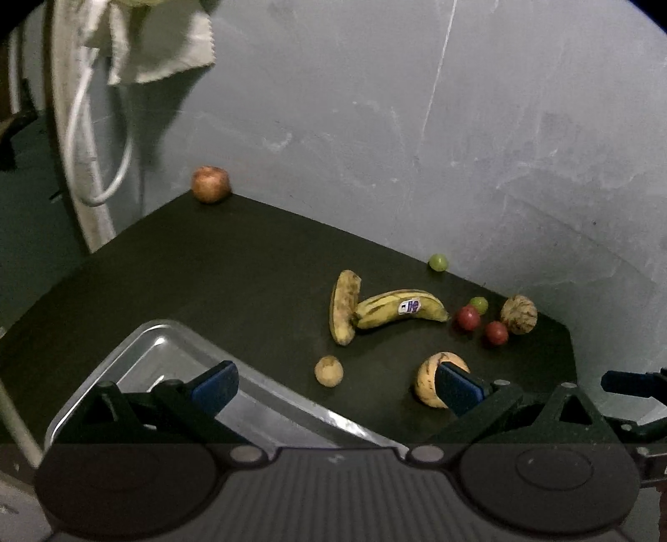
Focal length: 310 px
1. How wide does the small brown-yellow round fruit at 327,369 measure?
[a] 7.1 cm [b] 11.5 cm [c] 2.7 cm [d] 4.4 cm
c
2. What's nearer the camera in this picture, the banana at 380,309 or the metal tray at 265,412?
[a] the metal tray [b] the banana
a
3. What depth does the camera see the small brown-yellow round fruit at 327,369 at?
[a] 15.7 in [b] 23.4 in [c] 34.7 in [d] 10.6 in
d
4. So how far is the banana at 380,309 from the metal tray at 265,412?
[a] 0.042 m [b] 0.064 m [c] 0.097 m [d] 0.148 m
d
